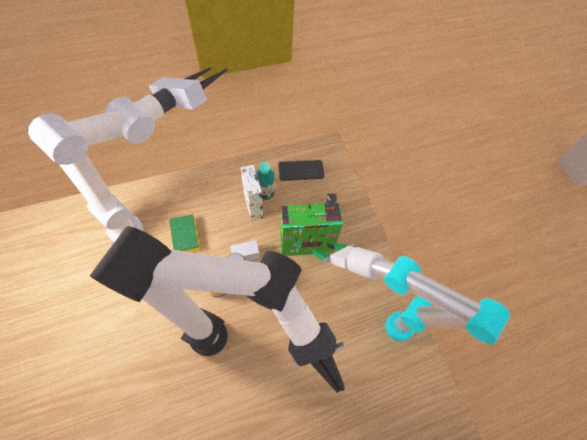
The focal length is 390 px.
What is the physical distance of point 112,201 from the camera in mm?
1008

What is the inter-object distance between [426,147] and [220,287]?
2.061 meters

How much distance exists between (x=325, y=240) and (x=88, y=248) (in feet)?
2.227

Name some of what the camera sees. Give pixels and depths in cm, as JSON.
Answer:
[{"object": "box", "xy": [247, 250], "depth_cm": 112.3}, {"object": "phone", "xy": [300, 170], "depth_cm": 129.8}, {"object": "bottle", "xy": [266, 181], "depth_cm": 115.8}]

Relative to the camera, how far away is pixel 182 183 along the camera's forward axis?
4.151ft

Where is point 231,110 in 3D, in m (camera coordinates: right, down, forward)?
(-0.374, -0.670, 2.427)

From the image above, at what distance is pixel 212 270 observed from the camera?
2.003 ft

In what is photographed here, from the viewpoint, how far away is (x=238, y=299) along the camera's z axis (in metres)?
1.113

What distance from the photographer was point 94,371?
1.020m

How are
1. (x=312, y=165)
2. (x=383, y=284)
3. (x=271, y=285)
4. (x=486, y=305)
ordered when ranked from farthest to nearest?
1. (x=312, y=165)
2. (x=383, y=284)
3. (x=486, y=305)
4. (x=271, y=285)

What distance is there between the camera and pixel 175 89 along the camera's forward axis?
90.4 cm

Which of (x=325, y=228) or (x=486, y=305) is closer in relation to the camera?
(x=486, y=305)

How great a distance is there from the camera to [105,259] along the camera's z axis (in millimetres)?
543

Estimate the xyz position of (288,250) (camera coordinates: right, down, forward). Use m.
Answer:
(-0.013, 0.086, 1.132)

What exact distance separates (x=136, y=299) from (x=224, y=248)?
2.071 feet

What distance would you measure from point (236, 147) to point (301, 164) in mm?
1089

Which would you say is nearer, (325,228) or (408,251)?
(325,228)

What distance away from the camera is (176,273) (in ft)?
1.900
